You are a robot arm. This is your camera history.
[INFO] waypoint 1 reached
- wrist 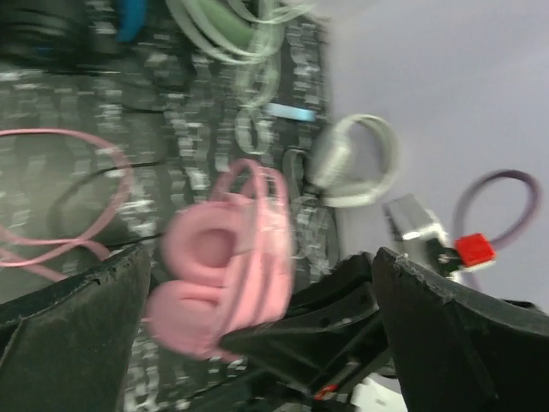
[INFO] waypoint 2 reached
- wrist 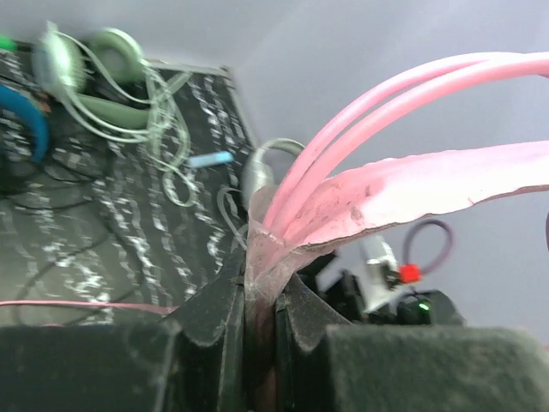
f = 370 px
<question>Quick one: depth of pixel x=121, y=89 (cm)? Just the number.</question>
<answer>70</answer>
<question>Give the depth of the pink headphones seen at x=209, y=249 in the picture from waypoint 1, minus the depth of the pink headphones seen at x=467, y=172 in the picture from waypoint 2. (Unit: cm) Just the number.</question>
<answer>19</answer>
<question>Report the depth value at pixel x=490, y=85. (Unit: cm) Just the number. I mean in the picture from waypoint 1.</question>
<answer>71</answer>
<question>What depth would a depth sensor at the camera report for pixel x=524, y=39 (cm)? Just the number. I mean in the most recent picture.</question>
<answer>62</answer>
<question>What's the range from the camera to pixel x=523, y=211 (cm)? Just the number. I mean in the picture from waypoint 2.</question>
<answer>66</answer>
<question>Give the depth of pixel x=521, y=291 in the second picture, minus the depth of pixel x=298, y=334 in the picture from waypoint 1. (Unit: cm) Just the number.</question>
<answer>42</answer>
